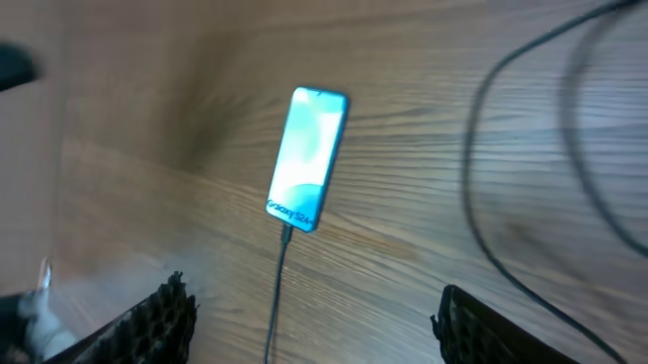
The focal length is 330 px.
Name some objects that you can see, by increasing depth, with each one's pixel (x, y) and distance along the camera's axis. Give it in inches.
black cable: [568, 95], 9.9 in
blue smartphone: [315, 119], 14.5 in
black cable: [287, 231], 15.5 in

